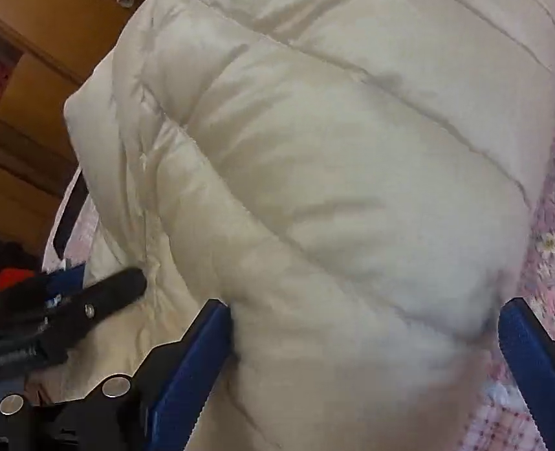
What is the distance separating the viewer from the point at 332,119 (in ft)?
0.371

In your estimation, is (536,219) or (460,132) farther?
(536,219)

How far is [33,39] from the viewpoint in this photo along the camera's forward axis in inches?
53.95

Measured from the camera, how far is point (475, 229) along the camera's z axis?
105 millimetres

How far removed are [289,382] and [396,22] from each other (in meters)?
0.114

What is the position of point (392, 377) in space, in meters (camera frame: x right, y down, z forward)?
(0.030, 0.042, 0.104)

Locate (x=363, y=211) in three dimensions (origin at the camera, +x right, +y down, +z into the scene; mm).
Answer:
(23, -4, 107)

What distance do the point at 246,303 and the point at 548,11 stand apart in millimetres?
161

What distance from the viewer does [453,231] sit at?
10.4 centimetres

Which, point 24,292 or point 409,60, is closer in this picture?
point 409,60

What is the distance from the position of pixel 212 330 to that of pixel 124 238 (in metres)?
0.119

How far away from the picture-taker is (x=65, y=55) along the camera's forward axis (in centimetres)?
148.4

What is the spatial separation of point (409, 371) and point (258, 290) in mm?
49

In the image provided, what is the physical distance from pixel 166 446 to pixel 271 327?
0.048 m

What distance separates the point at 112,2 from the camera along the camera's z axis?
4.938ft

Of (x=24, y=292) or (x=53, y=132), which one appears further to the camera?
(x=53, y=132)

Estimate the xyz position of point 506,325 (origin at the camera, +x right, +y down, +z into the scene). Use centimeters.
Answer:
(6.1, 2.8, 9.7)

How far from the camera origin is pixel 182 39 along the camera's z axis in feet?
0.467

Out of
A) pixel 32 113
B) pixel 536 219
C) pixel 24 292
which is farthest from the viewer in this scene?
pixel 32 113

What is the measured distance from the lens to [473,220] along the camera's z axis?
10.5 cm

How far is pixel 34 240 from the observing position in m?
1.807

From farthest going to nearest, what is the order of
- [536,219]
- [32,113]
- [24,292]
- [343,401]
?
[32,113] → [24,292] → [536,219] → [343,401]

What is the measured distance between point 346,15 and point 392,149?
49mm
